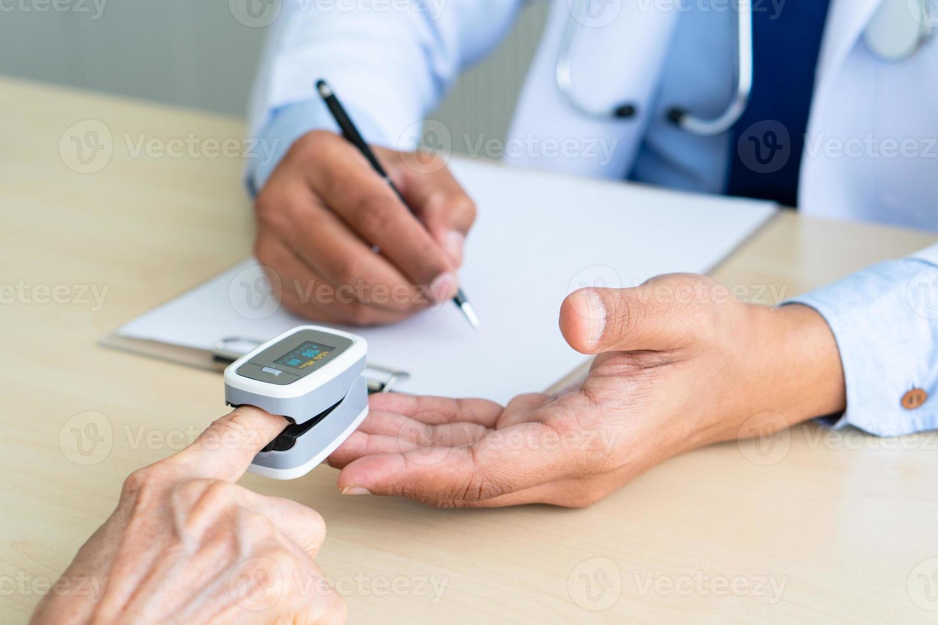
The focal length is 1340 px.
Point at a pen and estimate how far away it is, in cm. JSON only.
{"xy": [380, 169], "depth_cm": 60.2}
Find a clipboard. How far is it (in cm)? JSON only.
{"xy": [491, 280], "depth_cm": 61.7}
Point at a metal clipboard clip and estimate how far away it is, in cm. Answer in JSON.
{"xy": [247, 344], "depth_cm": 55.2}
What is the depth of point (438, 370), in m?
0.542
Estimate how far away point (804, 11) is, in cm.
71.0
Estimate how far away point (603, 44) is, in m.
0.733
